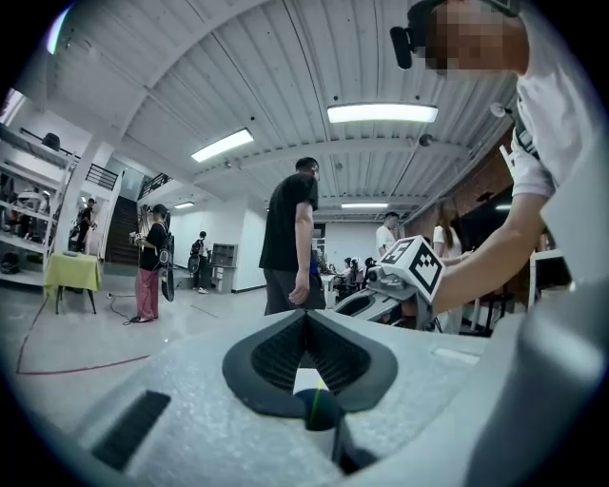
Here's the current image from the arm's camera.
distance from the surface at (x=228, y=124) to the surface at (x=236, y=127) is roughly 13 centimetres
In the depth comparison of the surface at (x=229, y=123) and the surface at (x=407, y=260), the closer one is the surface at (x=407, y=260).
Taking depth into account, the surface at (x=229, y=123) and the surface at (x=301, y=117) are 110 centimetres apart.
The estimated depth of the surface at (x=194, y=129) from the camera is 166 centimetres.
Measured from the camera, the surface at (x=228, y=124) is 169 centimetres away.
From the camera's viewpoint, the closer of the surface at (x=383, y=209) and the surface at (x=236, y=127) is the surface at (x=236, y=127).
